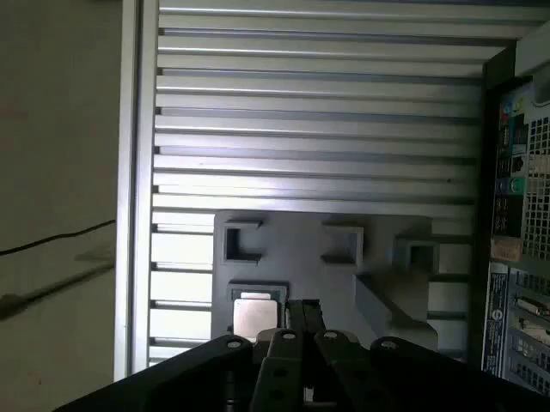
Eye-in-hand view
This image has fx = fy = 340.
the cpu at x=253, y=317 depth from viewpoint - 33 centimetres.
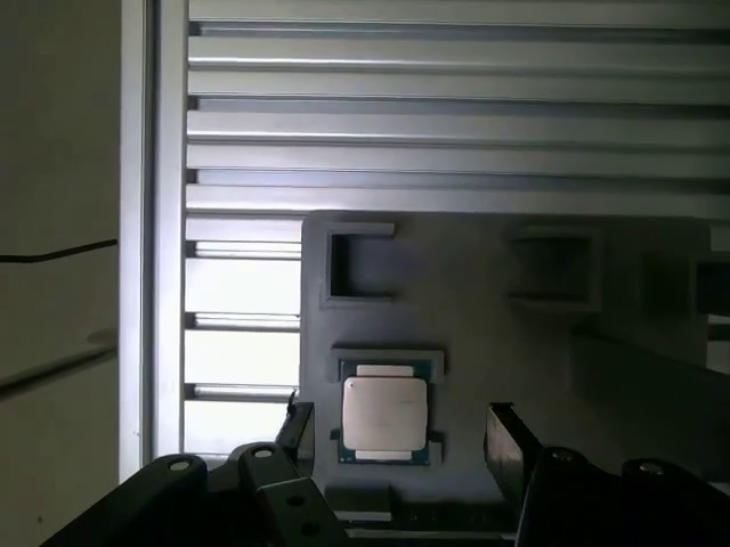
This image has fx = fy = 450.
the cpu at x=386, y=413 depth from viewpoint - 23 centimetres.
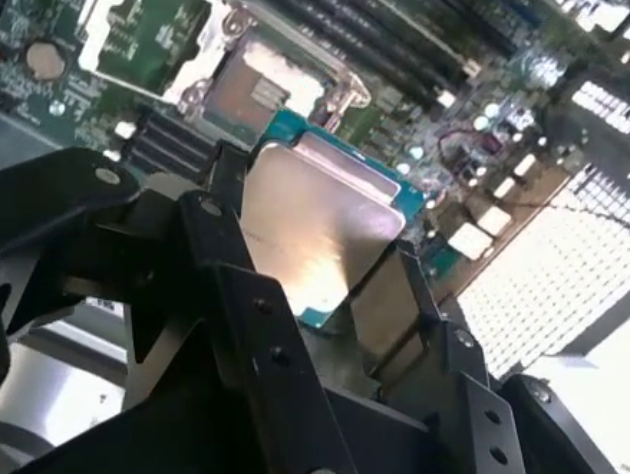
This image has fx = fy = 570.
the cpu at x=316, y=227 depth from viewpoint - 14 centimetres.
